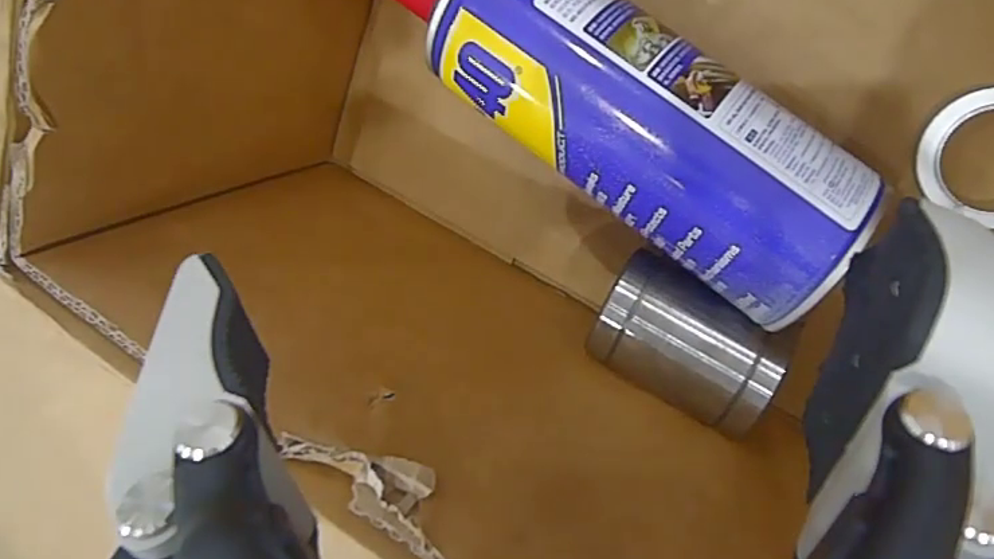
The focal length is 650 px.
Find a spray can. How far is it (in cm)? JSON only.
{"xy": [734, 186], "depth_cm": 20.0}
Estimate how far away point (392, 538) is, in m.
0.170
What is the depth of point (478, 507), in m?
0.182
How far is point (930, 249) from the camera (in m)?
0.089
